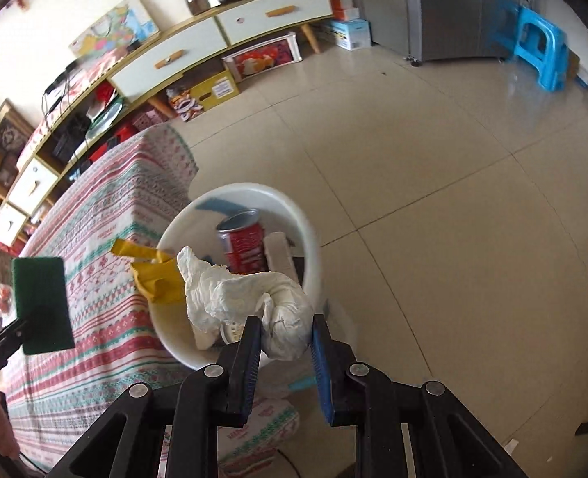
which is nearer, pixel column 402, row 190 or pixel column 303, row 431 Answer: pixel column 303, row 431
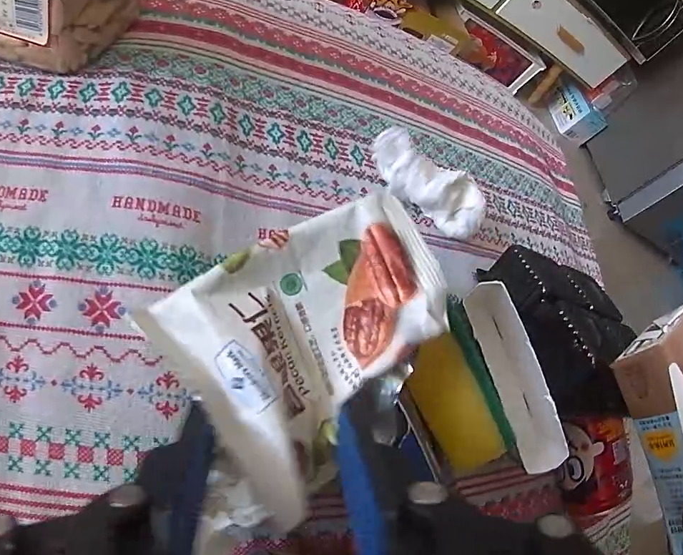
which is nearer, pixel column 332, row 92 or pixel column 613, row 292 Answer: pixel column 332, row 92
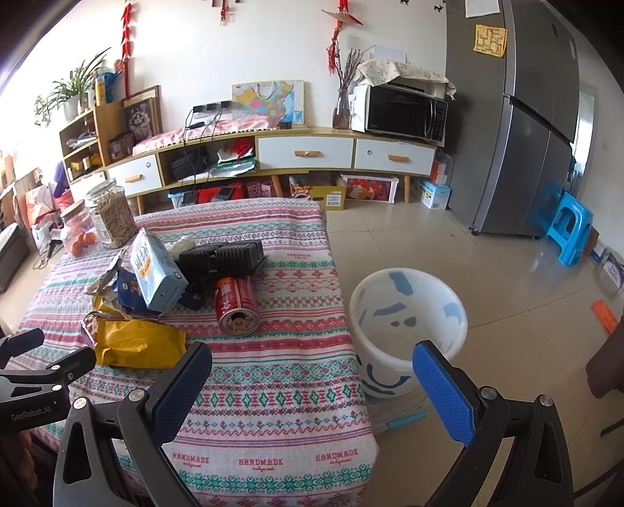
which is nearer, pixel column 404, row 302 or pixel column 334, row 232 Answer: pixel column 404, row 302
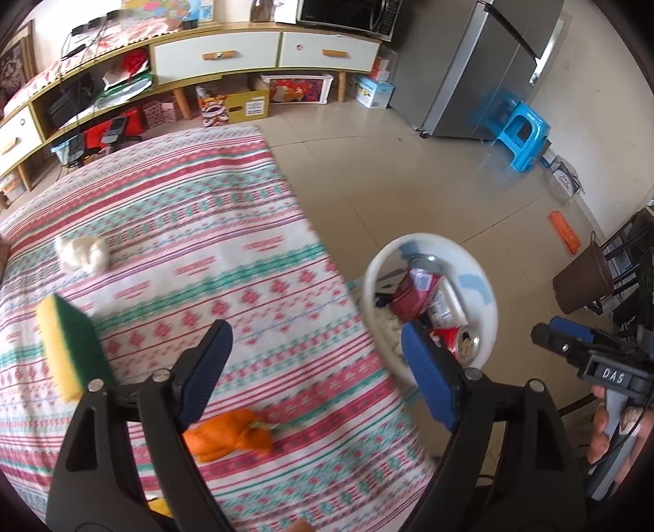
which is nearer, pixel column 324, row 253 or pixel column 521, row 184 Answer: pixel column 324, row 253
